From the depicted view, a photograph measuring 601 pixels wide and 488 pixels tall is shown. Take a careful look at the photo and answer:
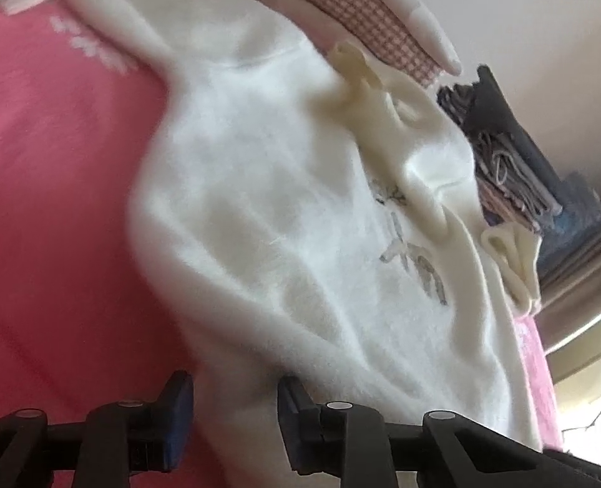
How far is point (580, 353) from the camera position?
1.629 metres

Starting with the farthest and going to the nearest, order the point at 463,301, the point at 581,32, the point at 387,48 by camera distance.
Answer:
the point at 581,32
the point at 387,48
the point at 463,301

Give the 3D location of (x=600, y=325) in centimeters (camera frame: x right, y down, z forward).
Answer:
(120.9, 29.3, 155.9)

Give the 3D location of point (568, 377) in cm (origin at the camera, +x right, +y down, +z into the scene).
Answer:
(115.5, 53.2, 168.0)

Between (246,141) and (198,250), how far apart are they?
0.428ft

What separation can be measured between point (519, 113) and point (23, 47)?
1692 mm

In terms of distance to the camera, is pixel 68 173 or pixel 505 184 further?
pixel 505 184

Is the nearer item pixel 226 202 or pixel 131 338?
pixel 131 338

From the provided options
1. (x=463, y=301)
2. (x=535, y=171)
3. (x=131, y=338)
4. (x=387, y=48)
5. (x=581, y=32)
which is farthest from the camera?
(x=581, y=32)

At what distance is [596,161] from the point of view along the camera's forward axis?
158.2cm

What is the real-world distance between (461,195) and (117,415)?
1.705 feet

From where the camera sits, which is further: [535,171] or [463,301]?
[535,171]

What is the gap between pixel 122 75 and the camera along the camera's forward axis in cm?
27.6

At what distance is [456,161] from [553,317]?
1.375 meters

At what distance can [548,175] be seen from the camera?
71.6cm

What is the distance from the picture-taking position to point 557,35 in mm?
1353

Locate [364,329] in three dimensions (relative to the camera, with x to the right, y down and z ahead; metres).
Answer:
(0.041, 0.053, 0.289)

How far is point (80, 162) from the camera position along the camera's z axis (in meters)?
0.208

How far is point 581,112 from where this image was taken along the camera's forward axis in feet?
4.883

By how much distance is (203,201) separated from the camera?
0.233 meters

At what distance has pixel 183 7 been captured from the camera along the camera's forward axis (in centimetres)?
31.0

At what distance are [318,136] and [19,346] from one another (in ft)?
1.023

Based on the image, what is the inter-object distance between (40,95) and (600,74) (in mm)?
1812
